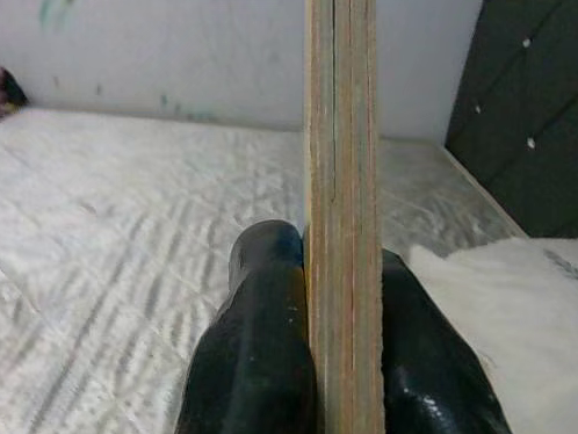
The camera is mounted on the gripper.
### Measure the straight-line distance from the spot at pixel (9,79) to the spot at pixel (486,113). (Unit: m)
Best guess: 1.258 m.

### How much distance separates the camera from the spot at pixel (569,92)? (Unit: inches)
Maybe 35.0 in.

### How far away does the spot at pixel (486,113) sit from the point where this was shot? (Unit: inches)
Estimated at 46.6 in.

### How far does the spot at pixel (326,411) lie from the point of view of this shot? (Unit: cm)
6.3 cm from the camera.

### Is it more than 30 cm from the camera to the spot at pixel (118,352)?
yep

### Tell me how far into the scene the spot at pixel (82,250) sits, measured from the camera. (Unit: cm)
Looks like 77.3 cm.

